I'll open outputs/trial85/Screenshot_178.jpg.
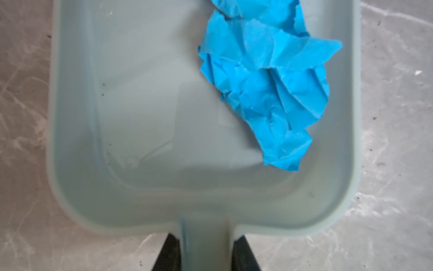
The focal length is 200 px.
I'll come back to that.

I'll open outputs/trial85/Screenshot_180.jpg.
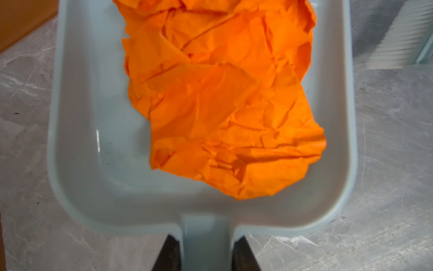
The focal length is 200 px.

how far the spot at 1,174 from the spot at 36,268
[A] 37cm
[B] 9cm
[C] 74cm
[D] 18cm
[D] 18cm
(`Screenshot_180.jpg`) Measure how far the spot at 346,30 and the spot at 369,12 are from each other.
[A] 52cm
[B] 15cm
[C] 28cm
[C] 28cm
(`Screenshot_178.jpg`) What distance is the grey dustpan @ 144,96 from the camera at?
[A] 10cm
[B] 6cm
[A] 10cm
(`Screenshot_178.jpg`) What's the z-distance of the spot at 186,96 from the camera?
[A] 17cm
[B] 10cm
[B] 10cm
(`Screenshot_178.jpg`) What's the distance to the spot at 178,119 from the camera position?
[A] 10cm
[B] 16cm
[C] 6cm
[A] 10cm
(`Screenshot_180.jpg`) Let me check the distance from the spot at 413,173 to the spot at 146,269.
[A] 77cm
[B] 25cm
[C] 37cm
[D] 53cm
[C] 37cm
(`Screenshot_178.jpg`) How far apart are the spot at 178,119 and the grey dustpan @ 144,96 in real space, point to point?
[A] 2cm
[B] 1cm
[A] 2cm
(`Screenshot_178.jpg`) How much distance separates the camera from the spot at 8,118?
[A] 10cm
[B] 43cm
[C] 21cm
[A] 10cm
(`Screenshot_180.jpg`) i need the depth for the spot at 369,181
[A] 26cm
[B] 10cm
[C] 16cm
[A] 26cm
